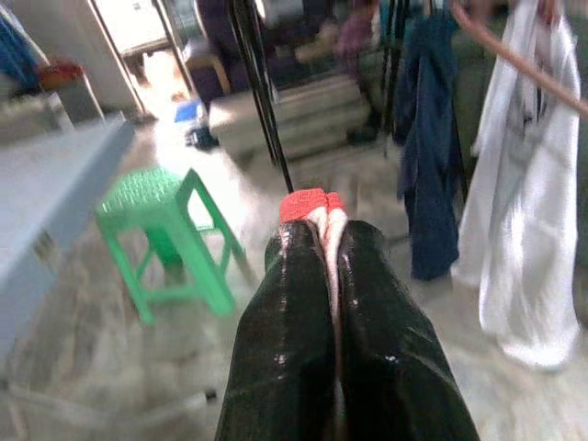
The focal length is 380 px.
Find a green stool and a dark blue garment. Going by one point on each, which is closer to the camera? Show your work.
Green stool: at (148, 201), depth: about 93.5 cm
Dark blue garment: at (425, 129), depth: about 74.8 cm
Comparison: 74.8 < 93.5
Answer: dark blue garment
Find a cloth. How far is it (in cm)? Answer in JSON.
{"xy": [517, 230], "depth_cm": 66.8}
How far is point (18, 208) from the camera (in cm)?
38.2
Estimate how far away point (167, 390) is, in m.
0.93
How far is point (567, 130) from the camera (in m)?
0.56
